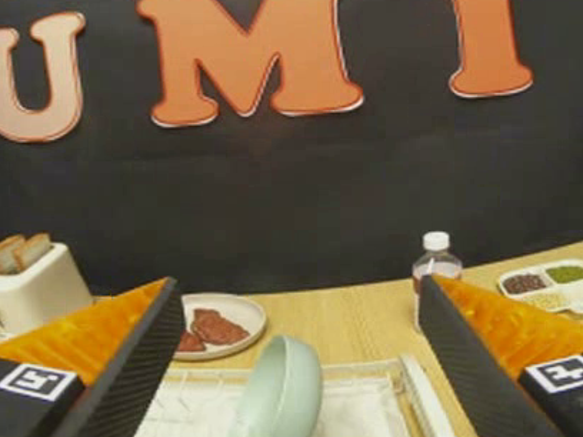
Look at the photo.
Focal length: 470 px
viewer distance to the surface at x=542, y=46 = 27.4 inches.
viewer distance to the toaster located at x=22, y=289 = 21.7 inches.
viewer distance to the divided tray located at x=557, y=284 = 24.7 inches.
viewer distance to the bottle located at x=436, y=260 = 21.7 inches.
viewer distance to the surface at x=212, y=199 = 31.3 inches.
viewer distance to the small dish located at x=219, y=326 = 26.7 inches.
